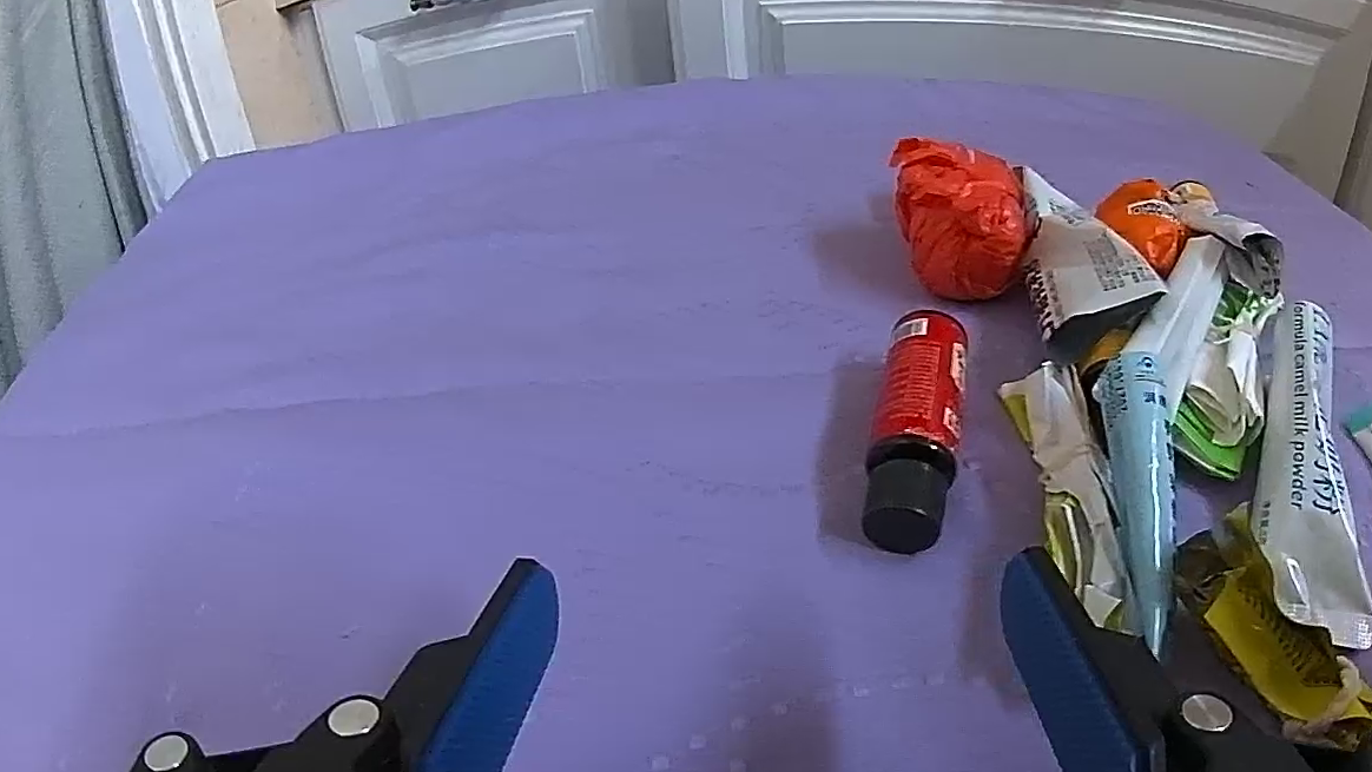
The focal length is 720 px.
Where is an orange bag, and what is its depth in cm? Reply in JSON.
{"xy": [960, 210], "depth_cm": 22.6}
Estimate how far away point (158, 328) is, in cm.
26.5
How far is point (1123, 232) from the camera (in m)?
0.228
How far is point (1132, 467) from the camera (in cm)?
14.5
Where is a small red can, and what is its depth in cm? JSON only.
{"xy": [921, 396], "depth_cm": 17.9}
